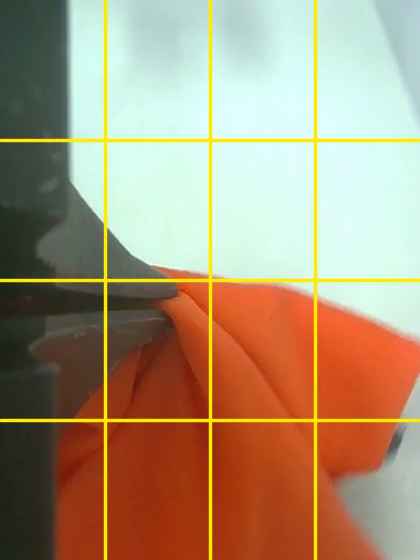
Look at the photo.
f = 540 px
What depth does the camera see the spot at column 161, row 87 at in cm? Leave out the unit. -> 60.9
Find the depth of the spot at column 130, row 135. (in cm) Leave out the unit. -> 57.1
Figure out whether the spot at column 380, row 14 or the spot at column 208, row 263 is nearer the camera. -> spot at column 208, row 263
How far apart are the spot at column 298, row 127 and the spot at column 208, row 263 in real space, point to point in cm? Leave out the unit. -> 20.0
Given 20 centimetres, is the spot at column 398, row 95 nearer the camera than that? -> No.
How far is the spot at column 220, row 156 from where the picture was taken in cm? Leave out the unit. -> 55.8
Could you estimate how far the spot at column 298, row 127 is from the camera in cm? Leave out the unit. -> 58.2
